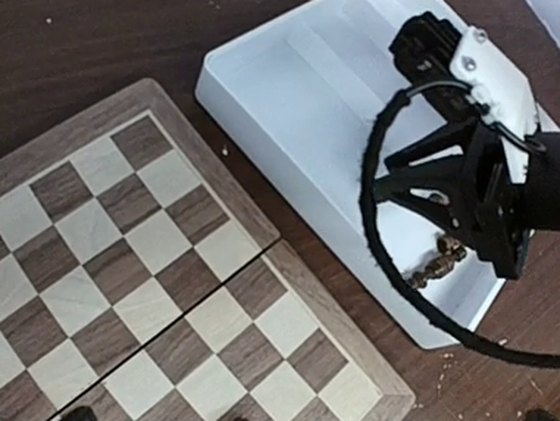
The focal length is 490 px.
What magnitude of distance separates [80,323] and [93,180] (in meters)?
0.087

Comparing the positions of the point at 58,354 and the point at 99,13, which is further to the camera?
the point at 99,13

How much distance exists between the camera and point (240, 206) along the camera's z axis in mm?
317

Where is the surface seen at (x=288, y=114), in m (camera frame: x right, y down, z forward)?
(0.007, -0.075, 0.383)

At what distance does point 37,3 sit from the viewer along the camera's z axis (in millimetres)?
347

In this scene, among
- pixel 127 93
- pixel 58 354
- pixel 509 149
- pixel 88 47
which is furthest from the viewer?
pixel 88 47

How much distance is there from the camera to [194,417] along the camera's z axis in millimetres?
261

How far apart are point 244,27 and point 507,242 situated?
0.284 meters

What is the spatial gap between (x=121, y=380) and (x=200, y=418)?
0.049 metres

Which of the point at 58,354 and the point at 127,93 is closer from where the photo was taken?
the point at 58,354

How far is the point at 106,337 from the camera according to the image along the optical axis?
0.261 metres

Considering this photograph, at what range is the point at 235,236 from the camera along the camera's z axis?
1.012ft

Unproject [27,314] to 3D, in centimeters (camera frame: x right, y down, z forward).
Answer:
(-14.1, 5.9, 25.0)

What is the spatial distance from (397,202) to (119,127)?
7.36 inches

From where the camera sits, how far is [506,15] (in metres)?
0.565

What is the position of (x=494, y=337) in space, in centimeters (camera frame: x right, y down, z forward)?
(17.7, 10.7, 37.6)

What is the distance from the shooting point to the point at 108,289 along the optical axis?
271 millimetres

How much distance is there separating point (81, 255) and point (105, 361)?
62 mm

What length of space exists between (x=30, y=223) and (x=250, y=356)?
0.499 feet

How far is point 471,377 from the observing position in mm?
355

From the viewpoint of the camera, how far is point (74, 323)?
0.258 m

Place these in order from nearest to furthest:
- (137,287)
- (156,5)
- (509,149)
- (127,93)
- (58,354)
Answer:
(509,149)
(58,354)
(137,287)
(127,93)
(156,5)

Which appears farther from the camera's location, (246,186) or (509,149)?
(246,186)
